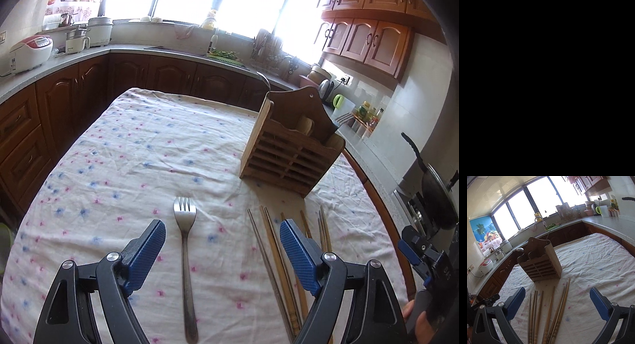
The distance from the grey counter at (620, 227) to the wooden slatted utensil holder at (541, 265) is 524 millimetres.
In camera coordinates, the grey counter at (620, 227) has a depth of 330 millimetres.
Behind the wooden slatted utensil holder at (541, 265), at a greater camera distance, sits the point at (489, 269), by 793 millimetres.
